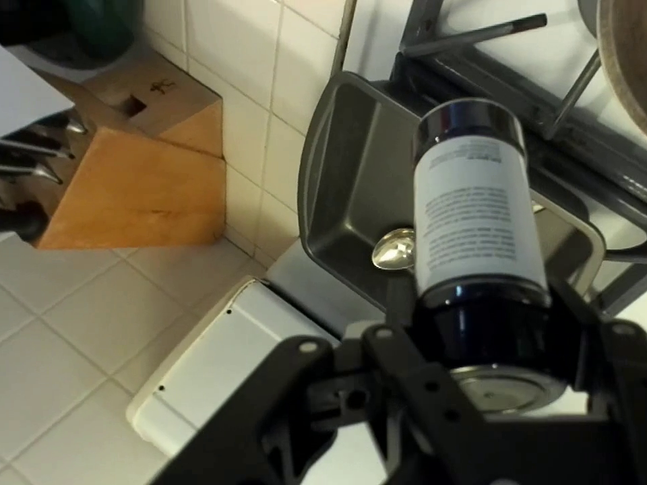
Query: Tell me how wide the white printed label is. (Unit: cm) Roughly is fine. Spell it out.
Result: four centimetres
